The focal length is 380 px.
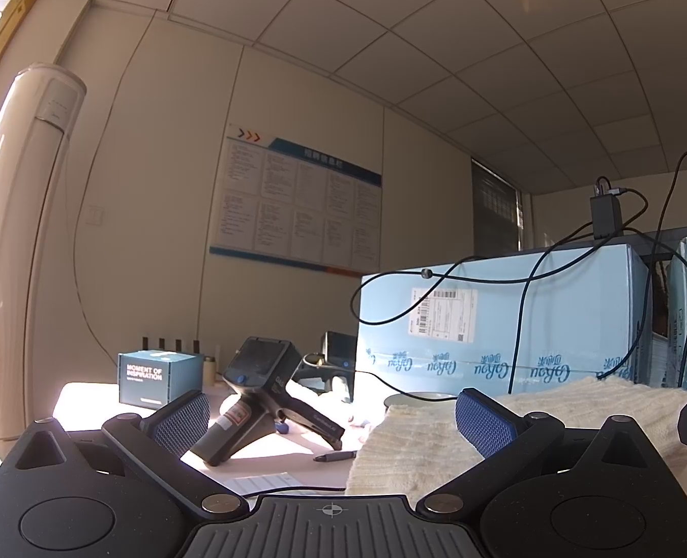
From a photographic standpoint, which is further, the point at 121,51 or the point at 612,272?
the point at 121,51

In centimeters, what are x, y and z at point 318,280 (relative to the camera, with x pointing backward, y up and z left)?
(-230.2, -1.1, 15.1)

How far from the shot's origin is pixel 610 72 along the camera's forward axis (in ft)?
6.030

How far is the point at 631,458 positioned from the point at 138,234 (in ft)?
6.392

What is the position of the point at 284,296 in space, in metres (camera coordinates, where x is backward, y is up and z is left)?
(-2.150, -0.096, 0.339)

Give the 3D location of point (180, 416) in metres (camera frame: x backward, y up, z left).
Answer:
(-0.104, -0.042, 0.050)

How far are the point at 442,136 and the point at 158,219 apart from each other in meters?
2.518

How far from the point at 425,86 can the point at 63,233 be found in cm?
249.0

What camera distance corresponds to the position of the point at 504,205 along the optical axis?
3.798 m

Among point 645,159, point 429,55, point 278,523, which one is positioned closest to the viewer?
point 278,523

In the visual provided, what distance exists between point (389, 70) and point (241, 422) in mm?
2557

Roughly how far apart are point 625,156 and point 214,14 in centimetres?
365.4

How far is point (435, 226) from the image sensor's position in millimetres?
2995

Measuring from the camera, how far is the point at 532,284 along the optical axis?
42.5cm

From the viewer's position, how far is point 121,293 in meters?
1.593

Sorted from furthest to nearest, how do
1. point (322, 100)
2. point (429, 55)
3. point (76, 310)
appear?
point (322, 100), point (429, 55), point (76, 310)

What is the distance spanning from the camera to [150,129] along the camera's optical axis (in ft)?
5.644

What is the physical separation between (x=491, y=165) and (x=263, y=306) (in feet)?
9.297

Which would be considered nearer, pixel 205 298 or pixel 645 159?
pixel 205 298

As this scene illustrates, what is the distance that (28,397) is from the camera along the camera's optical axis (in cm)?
96.8

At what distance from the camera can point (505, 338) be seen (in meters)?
0.451

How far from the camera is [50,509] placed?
0.145 ft

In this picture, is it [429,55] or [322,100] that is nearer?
[429,55]
